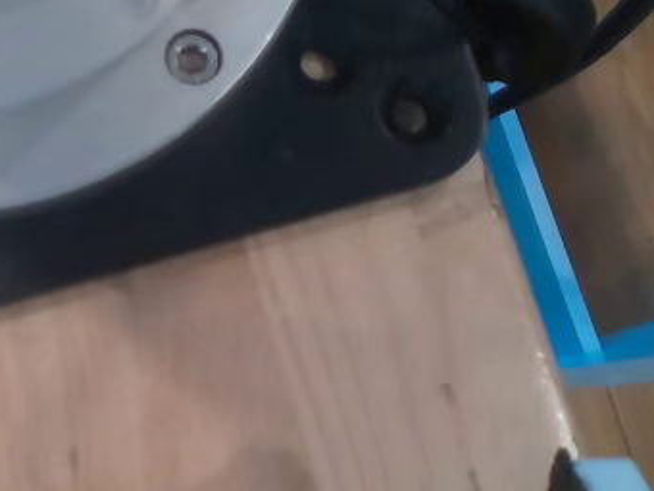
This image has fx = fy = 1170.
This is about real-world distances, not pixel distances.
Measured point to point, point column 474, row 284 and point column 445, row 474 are 0.03 metres apart.
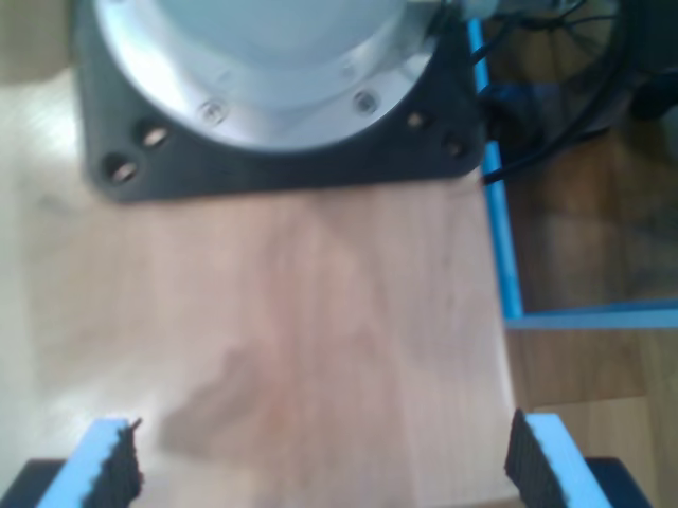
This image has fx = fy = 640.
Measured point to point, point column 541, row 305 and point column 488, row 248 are 0.89 metres apart.
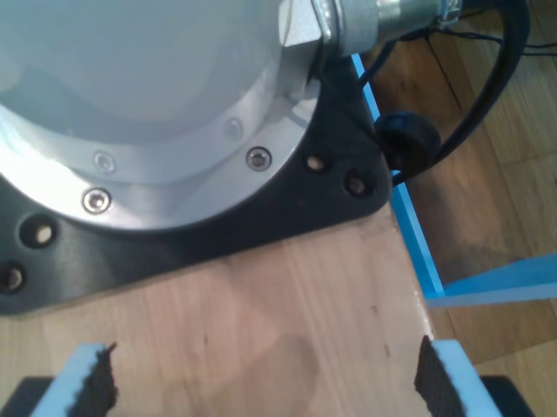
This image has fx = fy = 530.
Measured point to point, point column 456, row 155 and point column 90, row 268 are 1.00 metres apart.
